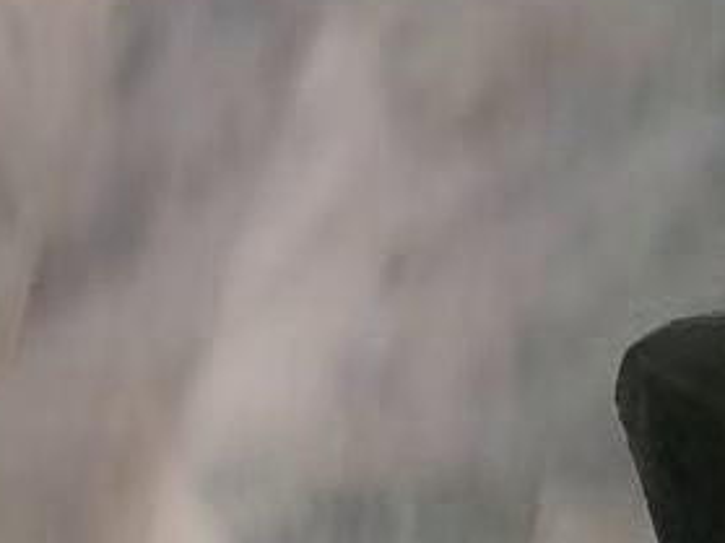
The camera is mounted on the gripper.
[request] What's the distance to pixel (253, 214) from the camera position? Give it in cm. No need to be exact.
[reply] I'd say 70 cm.
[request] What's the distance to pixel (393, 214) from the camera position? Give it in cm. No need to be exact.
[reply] I'd say 70 cm.
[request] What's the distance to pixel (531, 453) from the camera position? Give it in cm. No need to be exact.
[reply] I'd say 67 cm.
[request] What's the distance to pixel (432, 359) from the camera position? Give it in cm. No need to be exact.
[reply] I'd say 68 cm.
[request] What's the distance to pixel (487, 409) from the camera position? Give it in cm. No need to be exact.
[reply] I'd say 68 cm.
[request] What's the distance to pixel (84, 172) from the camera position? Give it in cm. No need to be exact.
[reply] I'd say 71 cm.
